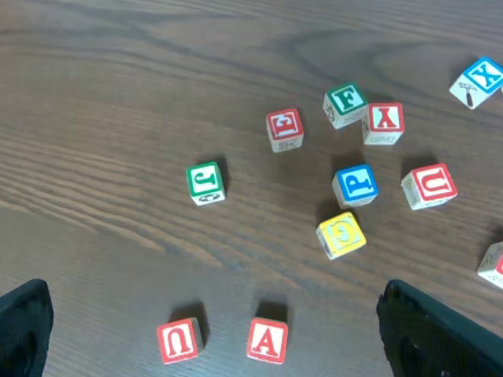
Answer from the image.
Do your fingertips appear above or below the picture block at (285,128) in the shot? The fingertips appear below the picture block at (285,128) in the shot.
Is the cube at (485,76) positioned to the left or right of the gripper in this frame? Measured against the claw, the cube at (485,76) lies right.
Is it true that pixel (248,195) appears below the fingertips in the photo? No.
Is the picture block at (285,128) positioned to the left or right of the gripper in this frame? Measured against the claw, the picture block at (285,128) lies right.
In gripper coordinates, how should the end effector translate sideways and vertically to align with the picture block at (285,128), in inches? Aligning the claw with the picture block at (285,128) in the end effector's frame takes 2.7 inches to the right and 2.0 inches down.
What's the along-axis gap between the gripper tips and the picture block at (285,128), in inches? The gripper's remaining advance to be level with the picture block at (285,128) is 10.6 inches.
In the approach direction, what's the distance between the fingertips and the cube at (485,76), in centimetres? The remaining forward travel before the fingers are even with the cube at (485,76) is 27.9 centimetres.
